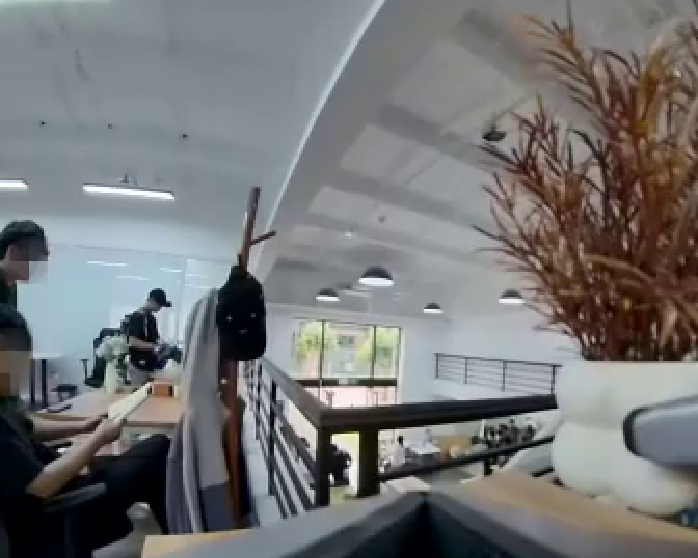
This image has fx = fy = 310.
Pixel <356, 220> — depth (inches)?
About 232.7 in
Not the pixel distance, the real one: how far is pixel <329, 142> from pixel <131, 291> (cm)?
About 449.5 cm
